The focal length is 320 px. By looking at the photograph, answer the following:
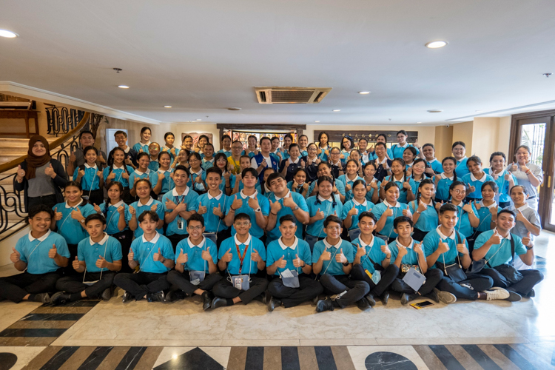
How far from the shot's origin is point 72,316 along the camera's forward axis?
3.17 m

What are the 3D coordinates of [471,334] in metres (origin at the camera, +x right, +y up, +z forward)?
(1.76, -1.35, 2.88)

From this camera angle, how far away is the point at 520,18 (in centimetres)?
215

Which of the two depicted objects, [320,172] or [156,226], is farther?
[320,172]

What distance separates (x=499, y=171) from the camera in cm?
455

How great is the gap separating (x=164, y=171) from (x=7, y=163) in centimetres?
220

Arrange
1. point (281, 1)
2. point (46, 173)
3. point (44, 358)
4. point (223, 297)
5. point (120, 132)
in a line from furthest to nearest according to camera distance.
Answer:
point (120, 132), point (46, 173), point (223, 297), point (44, 358), point (281, 1)

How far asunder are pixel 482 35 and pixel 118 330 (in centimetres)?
398

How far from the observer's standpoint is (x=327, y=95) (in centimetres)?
528

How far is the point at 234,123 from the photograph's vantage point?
12.2 m

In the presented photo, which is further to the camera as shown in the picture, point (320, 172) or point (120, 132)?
point (120, 132)

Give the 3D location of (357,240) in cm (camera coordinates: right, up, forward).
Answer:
(91, -63, 363)

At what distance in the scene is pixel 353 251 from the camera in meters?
3.54

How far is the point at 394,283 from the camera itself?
3494 mm

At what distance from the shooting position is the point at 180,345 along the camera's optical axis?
2693mm

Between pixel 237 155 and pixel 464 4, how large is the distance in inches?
149

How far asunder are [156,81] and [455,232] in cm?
418

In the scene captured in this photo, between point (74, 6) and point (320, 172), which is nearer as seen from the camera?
point (74, 6)

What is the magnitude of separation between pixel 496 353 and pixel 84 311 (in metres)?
3.84

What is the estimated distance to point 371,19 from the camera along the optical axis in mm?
2197

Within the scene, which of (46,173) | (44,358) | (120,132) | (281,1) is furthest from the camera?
(120,132)

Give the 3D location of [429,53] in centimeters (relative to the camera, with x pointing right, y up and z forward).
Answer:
(142, 122, 295)

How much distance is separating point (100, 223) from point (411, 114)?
753 centimetres
